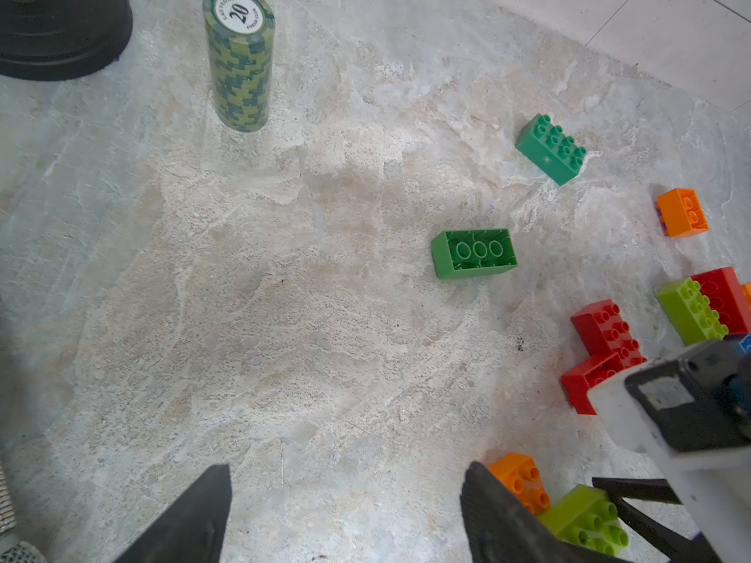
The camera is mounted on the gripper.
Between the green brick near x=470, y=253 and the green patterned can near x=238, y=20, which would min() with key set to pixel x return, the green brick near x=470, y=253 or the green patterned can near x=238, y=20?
The green patterned can
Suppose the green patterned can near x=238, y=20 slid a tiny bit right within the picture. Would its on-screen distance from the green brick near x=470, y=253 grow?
No
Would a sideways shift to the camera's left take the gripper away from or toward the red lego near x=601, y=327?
Away from
